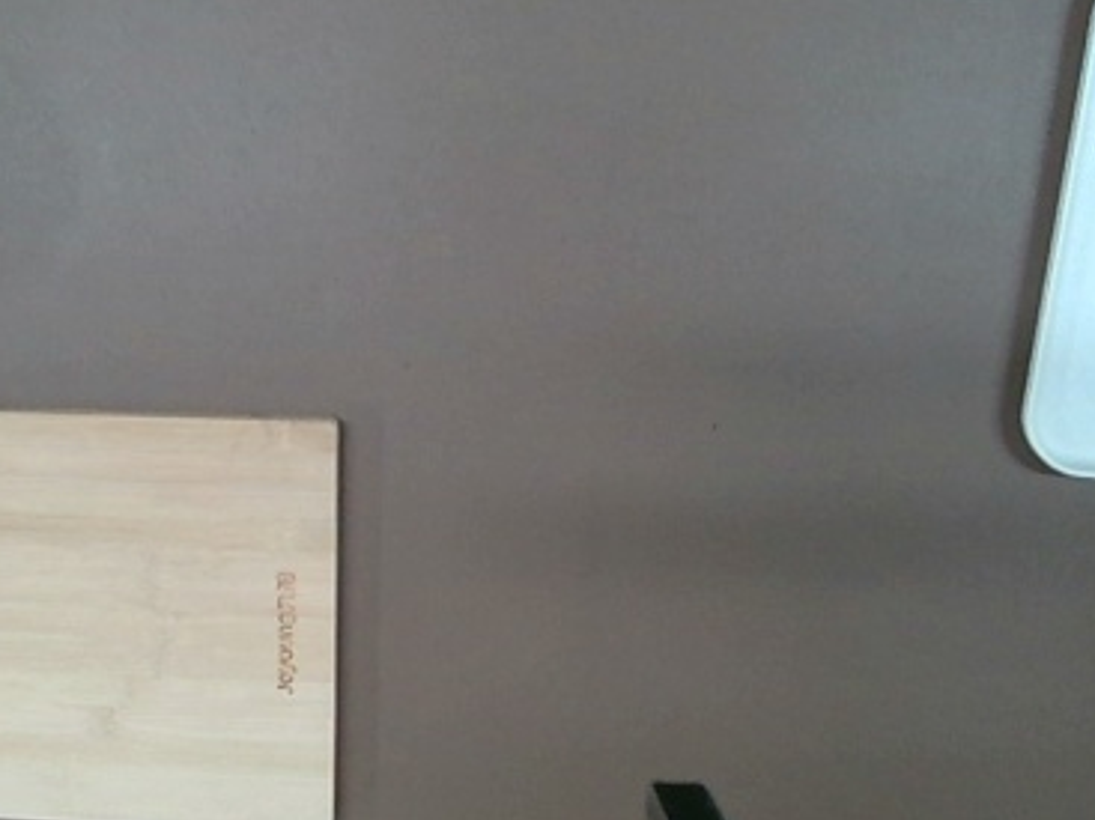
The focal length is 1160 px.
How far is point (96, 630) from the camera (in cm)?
64.4
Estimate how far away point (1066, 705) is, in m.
0.633
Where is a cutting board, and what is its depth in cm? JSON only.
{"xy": [102, 588], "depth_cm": 64.0}
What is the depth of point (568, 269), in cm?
61.0
